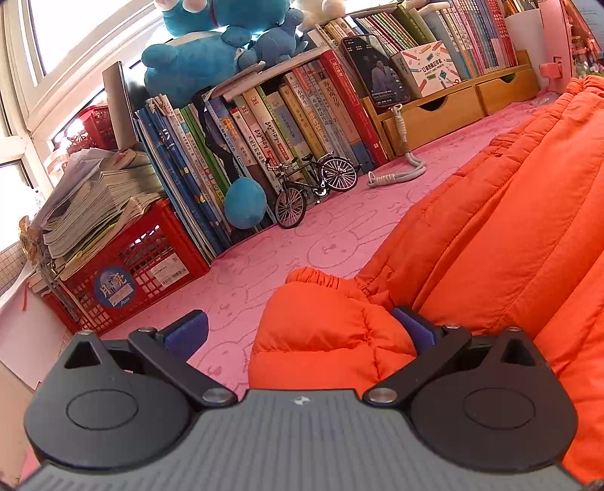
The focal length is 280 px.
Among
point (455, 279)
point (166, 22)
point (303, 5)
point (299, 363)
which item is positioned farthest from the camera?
point (303, 5)

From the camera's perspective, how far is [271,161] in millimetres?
467

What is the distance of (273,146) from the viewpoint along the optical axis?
457mm

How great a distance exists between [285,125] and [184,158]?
18.8 centimetres

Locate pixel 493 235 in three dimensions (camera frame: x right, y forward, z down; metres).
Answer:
(0.093, 0.113, -0.004)

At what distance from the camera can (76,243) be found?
0.352 metres

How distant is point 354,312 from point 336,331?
0.064ft

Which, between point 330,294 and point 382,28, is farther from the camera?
point 382,28

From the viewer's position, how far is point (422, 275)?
0.138 metres

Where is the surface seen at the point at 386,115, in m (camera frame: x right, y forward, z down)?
(0.146, 0.432, -0.222)

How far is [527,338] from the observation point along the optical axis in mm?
72

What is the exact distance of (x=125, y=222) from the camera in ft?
1.080

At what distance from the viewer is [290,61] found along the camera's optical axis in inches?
15.75

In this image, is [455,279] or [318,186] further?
[318,186]

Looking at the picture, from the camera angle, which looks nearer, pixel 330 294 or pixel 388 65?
pixel 330 294

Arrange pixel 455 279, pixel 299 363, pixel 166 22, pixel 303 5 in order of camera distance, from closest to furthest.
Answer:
pixel 299 363 → pixel 455 279 → pixel 166 22 → pixel 303 5

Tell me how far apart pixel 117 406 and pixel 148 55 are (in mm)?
475

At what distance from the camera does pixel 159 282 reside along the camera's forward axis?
17.40 inches

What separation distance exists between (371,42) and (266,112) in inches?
9.99

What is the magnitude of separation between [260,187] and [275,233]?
0.247ft

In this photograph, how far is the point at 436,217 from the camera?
5.74 inches

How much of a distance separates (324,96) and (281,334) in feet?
1.482

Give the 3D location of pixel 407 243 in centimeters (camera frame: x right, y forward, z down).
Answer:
(6.1, 15.6, -0.1)
